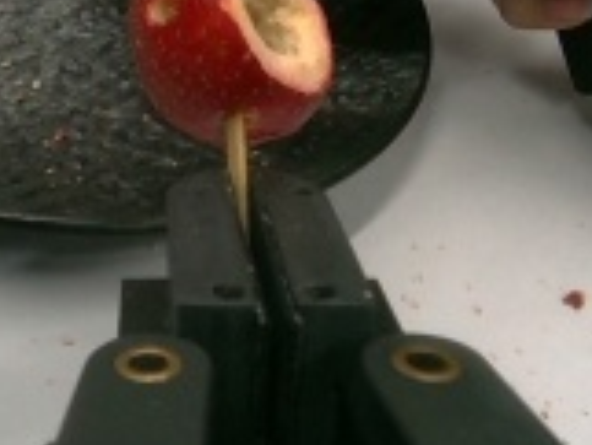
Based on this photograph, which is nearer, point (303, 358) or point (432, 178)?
point (303, 358)

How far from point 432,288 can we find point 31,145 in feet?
0.34

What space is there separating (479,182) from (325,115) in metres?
0.05

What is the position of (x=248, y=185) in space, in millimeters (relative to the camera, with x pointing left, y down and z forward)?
(7, -5, 108)

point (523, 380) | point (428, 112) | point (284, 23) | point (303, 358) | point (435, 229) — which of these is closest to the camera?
point (303, 358)

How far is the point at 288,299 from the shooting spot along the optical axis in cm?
8.0

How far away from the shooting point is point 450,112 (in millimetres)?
259

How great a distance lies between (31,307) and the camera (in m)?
0.17

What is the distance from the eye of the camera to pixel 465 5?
306mm

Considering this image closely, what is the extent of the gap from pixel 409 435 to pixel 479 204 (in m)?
0.17

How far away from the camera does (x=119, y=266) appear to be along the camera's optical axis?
185mm

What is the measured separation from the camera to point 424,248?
0.708 ft

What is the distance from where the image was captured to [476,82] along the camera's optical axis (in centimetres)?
27.4

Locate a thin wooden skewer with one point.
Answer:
(237, 145)

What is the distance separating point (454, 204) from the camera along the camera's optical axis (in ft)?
0.76

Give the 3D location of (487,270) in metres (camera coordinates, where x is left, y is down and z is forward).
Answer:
(-0.047, 0.012, 0.215)

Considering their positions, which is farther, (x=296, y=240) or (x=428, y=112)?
(x=428, y=112)

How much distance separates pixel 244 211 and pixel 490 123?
0.17 m
